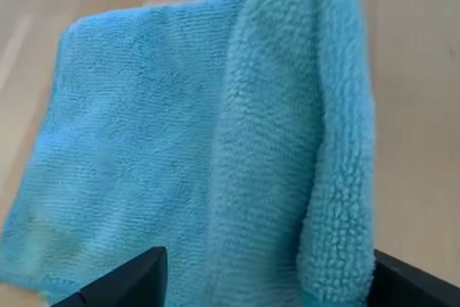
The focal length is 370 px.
Query: How far sideways, vertically and forward or back is the teal towel seen at column 167, row 168 from the tool tip? Reply in plain English.
Result: In the end effector's own frame, reaching the teal towel seen at column 167, row 168 takes a move of 3.9cm to the left, 1.2cm up and 7.4cm forward.
